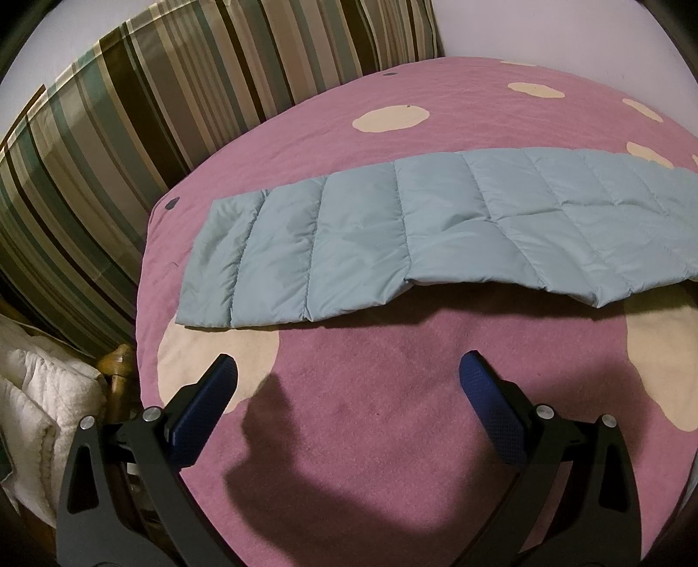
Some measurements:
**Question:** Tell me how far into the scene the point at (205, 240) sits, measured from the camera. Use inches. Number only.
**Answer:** 7.1

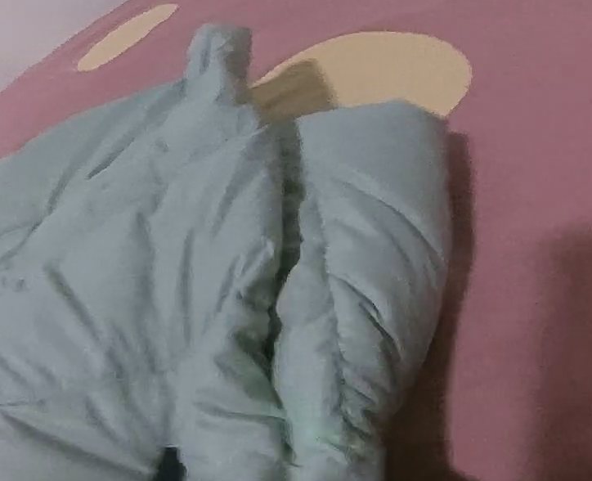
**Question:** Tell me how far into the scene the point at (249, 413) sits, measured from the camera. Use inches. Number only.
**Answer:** 3.9

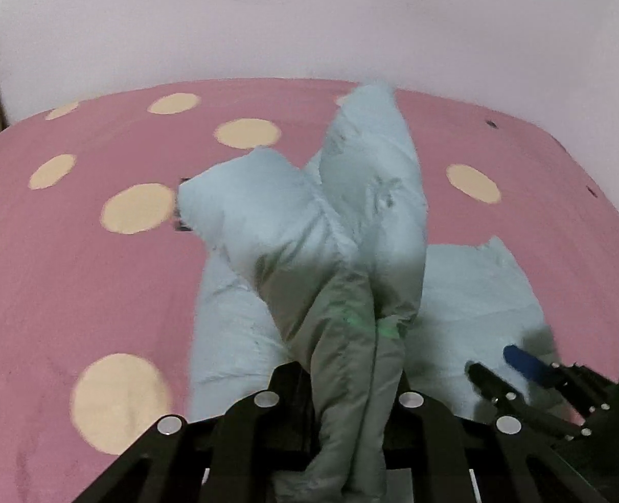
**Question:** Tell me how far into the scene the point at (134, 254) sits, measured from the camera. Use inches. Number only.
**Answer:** 12.6

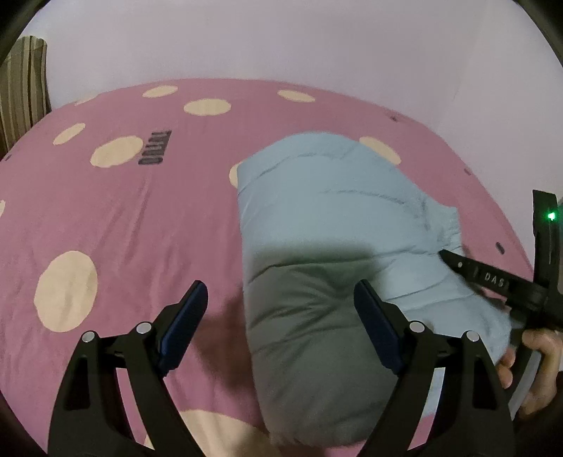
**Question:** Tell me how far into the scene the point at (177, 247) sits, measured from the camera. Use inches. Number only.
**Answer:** 7.9

